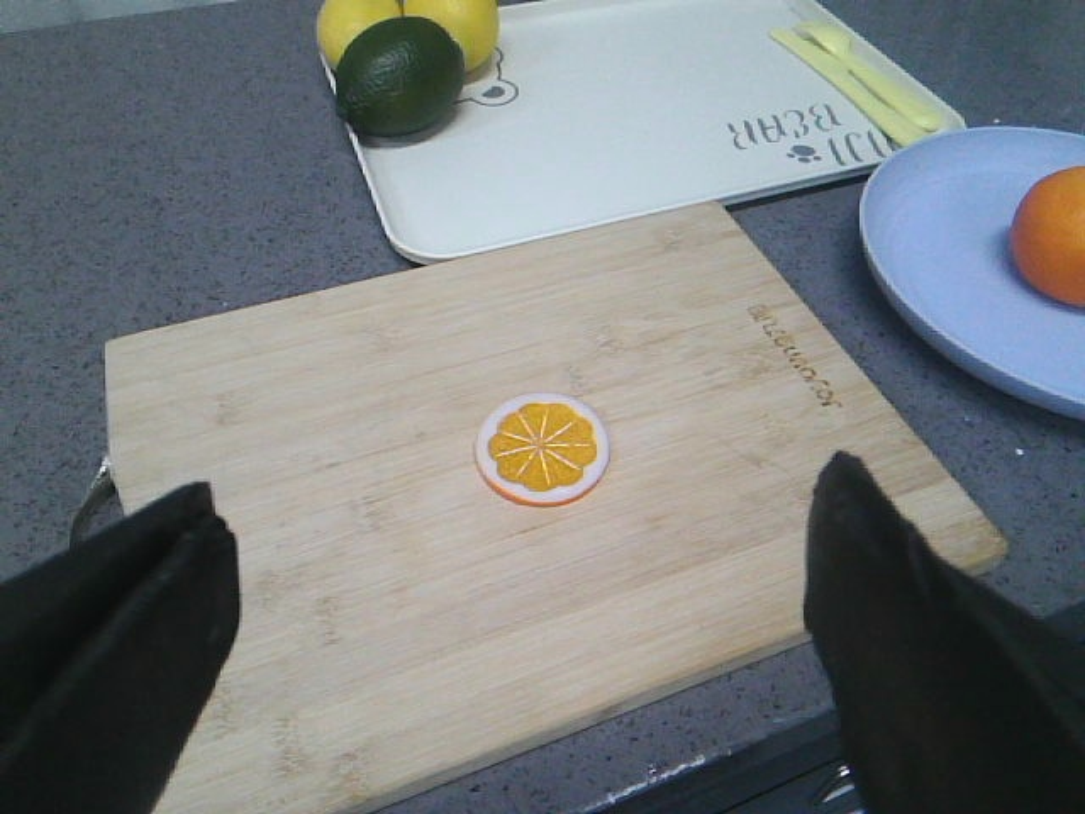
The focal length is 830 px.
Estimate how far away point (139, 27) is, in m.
0.627
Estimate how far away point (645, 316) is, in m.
0.410
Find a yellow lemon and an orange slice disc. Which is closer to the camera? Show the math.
Yellow lemon: pixel (336, 29), depth ≈ 53.6 cm
Orange slice disc: pixel (539, 448), depth ≈ 35.1 cm
Depths: 35.1 < 53.6
Closer: orange slice disc
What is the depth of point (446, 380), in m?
0.380
